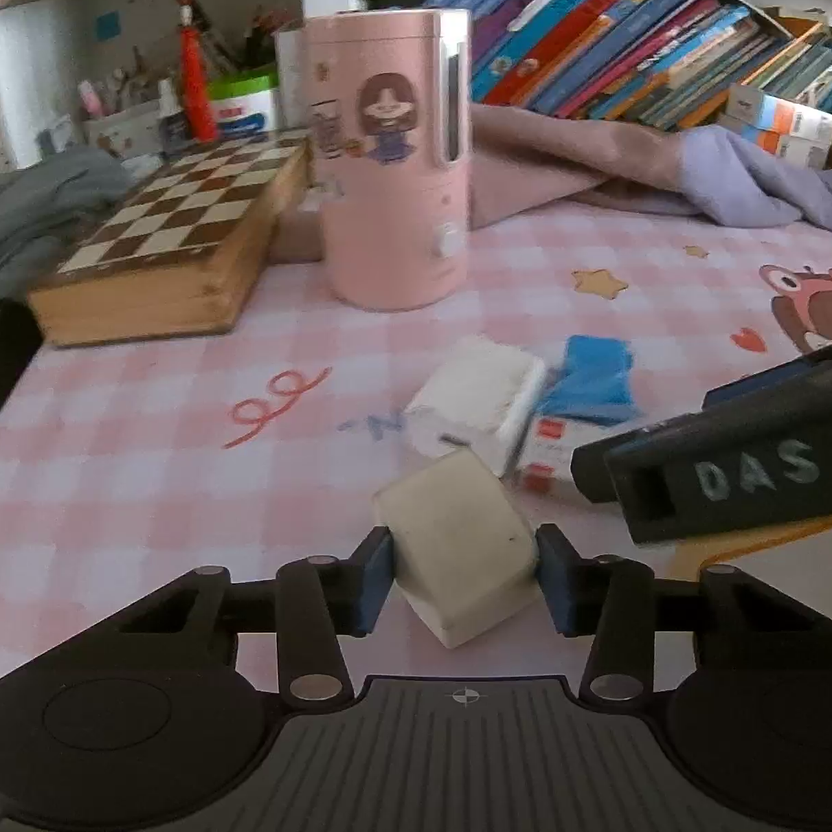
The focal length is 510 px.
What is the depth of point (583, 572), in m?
0.102
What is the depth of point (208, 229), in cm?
25.6
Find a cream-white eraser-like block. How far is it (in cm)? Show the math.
Position in the image: (464, 547)
Endpoints: (415, 473), (502, 620)
Apparent span = √((502 − 415)² + (620 − 473)²) = 171 px
Real span ≈ 5.1 cm
Distance = focal length × real span ÷ apparent span = 510 × 5.1 ÷ 171 = 15.2 cm
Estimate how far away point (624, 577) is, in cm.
9.1
